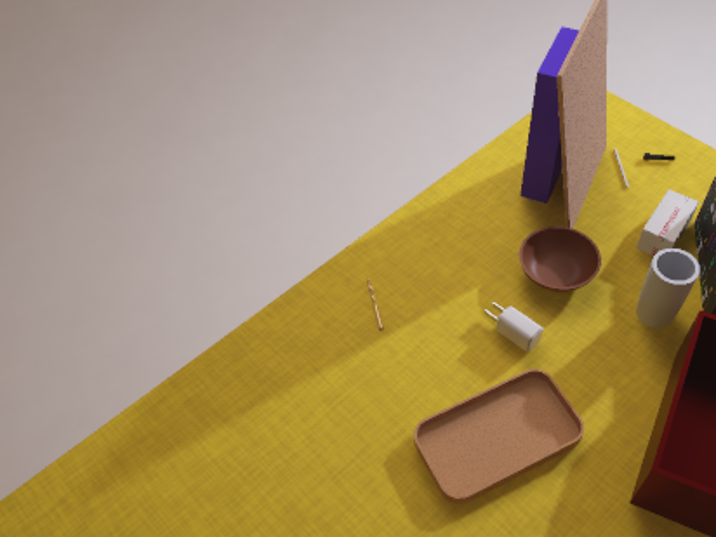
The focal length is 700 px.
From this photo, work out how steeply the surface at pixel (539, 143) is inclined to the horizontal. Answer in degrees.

90 deg

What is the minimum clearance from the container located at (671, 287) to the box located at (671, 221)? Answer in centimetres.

5.1 centimeters

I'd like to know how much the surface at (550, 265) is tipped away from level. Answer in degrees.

1 deg

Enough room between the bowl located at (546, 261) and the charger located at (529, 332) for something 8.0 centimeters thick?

no

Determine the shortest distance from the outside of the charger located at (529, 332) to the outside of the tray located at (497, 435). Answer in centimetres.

2.6 centimeters

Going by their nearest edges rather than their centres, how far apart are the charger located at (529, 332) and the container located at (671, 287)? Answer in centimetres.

10.3 centimeters

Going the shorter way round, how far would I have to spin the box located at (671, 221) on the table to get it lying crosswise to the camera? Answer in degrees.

54 deg

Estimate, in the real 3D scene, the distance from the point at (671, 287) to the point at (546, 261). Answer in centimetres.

14.7 centimeters

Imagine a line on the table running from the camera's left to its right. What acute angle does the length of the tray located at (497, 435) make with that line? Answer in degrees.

24 deg

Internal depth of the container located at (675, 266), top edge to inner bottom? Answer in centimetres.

7.3 centimeters

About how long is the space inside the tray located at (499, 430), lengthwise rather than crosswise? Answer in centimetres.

14.0 centimeters

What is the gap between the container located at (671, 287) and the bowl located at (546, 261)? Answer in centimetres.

4.6 centimeters

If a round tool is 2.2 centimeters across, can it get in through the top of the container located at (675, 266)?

yes

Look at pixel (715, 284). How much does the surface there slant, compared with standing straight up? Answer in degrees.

0 deg

